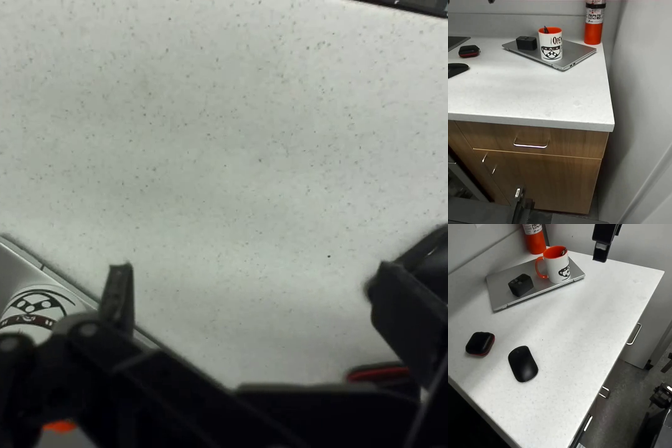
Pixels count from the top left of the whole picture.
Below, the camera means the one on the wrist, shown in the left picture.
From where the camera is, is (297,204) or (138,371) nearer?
(138,371)

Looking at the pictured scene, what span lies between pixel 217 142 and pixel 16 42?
17.1 cm

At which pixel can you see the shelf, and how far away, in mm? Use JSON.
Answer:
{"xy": [137, 156], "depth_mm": 375}

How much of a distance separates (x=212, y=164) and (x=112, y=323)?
27.3 cm

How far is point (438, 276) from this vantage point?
0.433 meters

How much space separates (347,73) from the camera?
35.5 centimetres

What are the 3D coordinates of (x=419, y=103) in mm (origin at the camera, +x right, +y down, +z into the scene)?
(147, -92, 371)

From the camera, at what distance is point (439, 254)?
1.395ft

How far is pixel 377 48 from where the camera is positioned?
348mm

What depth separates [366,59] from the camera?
35.1 cm

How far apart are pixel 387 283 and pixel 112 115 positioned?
0.265m

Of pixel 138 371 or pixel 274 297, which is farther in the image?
pixel 274 297

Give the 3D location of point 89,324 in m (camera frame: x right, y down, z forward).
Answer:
(-0.034, 0.026, 0.113)

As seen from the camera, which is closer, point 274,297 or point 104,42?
point 104,42

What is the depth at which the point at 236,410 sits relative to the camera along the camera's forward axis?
0.263 ft

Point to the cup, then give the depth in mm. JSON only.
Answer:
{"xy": [30, 307], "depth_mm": 380}

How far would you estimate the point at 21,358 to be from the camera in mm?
98

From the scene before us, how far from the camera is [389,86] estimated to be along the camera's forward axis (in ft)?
1.190

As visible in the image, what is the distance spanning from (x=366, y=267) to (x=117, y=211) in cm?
23.7
